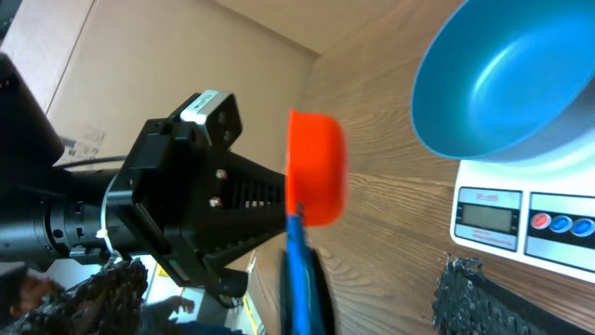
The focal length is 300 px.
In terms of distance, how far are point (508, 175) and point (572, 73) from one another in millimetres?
97

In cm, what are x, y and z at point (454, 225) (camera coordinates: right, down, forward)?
(17.6, 6.6, 33.2)

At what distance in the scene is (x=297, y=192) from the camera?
12.8cm

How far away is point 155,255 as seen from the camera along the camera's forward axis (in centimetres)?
17.0

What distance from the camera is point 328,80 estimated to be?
33.63 inches

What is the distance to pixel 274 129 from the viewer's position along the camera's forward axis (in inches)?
38.85

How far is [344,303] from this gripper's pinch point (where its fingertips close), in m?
0.450

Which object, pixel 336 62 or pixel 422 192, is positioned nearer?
pixel 422 192

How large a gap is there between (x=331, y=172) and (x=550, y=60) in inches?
10.45

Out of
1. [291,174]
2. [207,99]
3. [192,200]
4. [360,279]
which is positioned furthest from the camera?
[360,279]

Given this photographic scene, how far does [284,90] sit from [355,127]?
0.414 meters

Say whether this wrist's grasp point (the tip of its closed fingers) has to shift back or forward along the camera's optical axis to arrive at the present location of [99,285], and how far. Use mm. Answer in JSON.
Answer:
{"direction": "back", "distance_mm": 22}

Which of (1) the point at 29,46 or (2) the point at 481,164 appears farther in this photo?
(1) the point at 29,46

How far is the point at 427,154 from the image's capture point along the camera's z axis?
42.4cm

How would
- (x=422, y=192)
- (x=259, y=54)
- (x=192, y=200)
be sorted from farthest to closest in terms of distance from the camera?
(x=259, y=54) > (x=422, y=192) > (x=192, y=200)

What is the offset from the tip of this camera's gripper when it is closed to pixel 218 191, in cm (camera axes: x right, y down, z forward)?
(-4.3, -2.0, 7.9)

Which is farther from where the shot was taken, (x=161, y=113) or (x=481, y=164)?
(x=161, y=113)

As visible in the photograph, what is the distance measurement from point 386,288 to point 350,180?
0.733 ft

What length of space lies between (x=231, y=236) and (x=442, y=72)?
0.285 meters

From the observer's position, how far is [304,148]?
0.132 metres

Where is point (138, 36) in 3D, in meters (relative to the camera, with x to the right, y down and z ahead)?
(-0.411, -0.341, 0.790)

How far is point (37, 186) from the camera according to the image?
0.566 ft

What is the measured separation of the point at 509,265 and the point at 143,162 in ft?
1.061

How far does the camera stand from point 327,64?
899mm

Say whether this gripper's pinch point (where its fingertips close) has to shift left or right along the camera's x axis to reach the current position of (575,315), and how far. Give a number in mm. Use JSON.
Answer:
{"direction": "right", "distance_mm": 217}

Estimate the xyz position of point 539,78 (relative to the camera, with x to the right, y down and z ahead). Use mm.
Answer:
(220, -79, 269)

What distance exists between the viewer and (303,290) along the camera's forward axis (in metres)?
0.071
